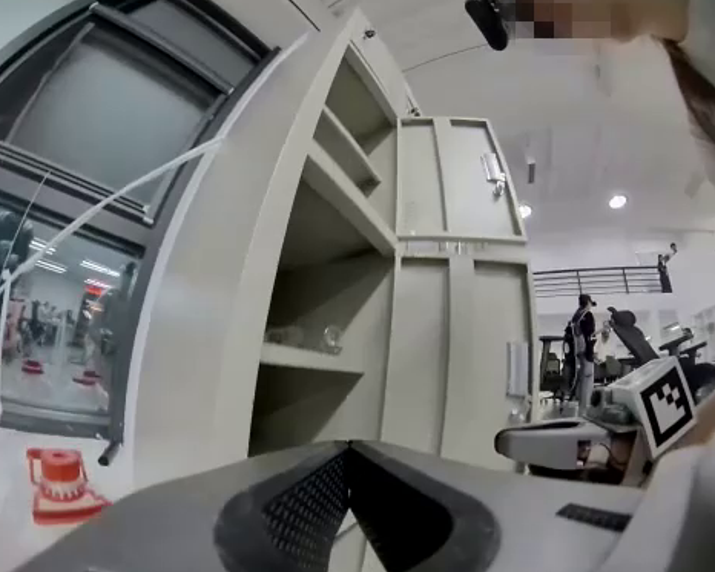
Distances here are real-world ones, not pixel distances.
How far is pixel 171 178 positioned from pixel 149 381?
767 millimetres

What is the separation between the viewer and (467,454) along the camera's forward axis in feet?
0.965

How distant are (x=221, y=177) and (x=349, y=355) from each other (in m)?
0.406

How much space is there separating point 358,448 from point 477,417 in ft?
1.078

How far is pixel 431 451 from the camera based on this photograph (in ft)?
1.007

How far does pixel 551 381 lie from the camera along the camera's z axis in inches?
50.95

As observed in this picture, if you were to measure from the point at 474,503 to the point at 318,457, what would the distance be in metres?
0.066

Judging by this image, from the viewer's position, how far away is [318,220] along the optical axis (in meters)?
0.402

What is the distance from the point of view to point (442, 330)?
38.2 centimetres

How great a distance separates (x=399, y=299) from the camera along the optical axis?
0.422 meters

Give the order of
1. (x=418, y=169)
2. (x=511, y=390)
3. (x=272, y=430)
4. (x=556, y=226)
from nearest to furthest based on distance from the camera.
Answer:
1. (x=511, y=390)
2. (x=272, y=430)
3. (x=418, y=169)
4. (x=556, y=226)

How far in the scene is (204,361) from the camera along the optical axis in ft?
0.540

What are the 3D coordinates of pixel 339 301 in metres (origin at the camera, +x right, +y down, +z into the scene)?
(-0.038, 0.033, 0.500)

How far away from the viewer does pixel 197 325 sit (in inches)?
7.76

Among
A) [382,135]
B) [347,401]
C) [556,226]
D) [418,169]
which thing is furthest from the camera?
[556,226]

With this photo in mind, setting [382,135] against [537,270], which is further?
[537,270]

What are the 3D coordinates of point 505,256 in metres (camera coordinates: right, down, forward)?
(0.279, -0.062, 0.404)

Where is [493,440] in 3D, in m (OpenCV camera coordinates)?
(0.227, 0.245, 0.296)

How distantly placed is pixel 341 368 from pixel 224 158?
47.5cm

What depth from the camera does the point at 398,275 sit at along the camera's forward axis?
1.415 feet

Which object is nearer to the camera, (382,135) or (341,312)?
(341,312)

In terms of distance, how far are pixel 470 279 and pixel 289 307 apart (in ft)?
1.402

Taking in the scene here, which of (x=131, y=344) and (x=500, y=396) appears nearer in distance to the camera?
(x=500, y=396)
